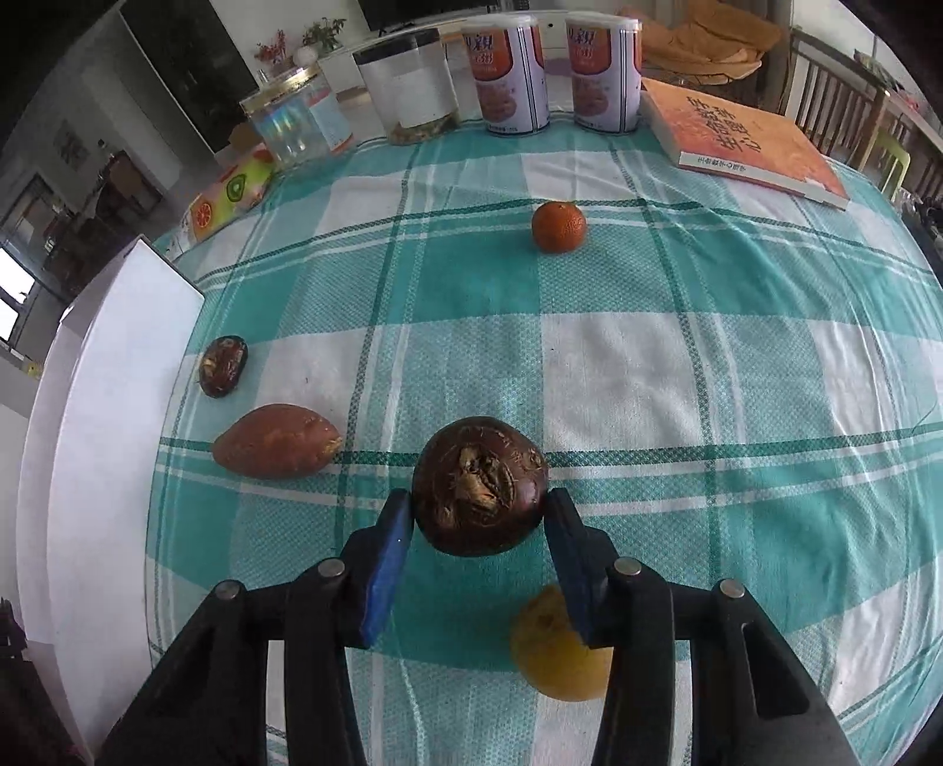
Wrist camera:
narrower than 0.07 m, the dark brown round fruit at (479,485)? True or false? true
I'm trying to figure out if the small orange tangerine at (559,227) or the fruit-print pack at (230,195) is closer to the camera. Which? small orange tangerine
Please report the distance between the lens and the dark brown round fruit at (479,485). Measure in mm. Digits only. 108
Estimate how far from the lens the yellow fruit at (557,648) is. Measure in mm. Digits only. 92
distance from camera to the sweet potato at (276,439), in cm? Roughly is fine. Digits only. 15
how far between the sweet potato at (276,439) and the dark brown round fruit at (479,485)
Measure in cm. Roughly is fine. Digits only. 10
